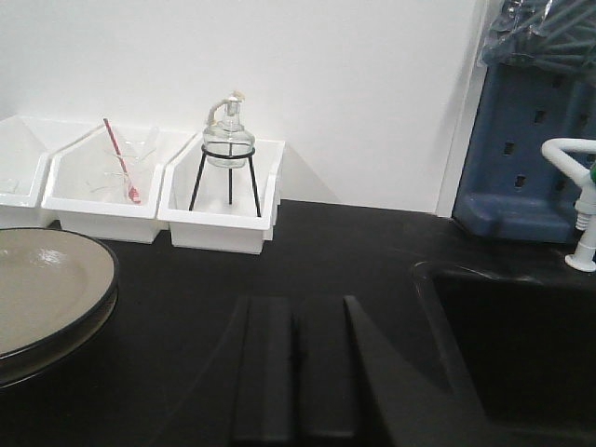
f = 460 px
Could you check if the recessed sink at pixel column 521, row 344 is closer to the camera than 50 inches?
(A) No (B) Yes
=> B
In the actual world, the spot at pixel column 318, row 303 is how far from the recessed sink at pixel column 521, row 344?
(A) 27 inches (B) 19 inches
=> A
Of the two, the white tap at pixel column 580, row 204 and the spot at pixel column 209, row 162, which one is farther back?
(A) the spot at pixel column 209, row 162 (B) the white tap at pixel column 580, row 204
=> A
